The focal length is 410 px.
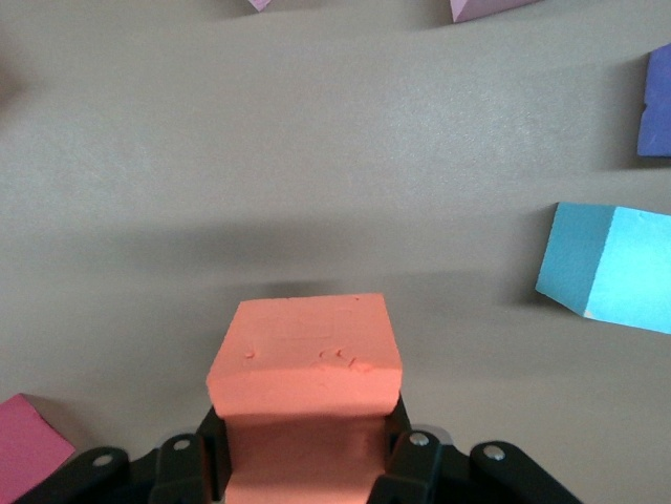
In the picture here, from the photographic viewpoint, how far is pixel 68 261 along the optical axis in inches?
10.97

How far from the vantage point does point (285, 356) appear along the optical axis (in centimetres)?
13.2

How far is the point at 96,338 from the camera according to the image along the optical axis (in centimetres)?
28.7

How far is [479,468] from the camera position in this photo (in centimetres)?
10.2

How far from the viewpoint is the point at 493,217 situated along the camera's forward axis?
0.846 ft

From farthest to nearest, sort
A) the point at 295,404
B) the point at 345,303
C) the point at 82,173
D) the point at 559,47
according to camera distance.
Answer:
the point at 82,173
the point at 559,47
the point at 345,303
the point at 295,404

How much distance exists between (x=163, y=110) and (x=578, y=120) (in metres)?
0.259

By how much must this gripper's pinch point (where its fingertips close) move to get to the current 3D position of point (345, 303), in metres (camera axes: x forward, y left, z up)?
(0.005, -0.014, 0.039)

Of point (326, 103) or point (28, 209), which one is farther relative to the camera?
point (28, 209)

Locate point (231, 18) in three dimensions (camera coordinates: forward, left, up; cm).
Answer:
(24.7, 6.5, 14.4)

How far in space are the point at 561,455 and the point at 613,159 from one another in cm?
20.3

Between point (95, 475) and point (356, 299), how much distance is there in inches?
4.19

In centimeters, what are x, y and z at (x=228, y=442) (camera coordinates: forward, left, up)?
(13.2, 3.6, -6.2)

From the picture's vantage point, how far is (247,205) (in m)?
0.265

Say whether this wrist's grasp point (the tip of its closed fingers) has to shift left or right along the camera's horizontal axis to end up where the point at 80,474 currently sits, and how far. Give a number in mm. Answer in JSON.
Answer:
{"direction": "left", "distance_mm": 53}

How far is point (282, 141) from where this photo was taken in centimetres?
25.7

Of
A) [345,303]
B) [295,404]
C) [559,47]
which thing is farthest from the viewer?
[559,47]

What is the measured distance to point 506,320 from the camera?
268mm

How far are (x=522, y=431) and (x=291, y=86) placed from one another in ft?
0.911

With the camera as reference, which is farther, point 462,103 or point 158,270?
point 158,270

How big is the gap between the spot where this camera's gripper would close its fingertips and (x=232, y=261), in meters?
0.135

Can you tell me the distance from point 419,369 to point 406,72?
0.192 metres

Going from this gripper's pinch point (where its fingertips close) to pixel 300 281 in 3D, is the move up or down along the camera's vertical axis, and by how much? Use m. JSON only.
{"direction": "up", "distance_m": 0.041}

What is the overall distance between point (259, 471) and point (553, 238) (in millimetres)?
216

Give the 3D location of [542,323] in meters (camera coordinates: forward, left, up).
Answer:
(0.267, -0.136, -0.046)

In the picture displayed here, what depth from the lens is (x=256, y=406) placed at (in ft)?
0.419

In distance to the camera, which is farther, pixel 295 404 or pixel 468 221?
pixel 468 221
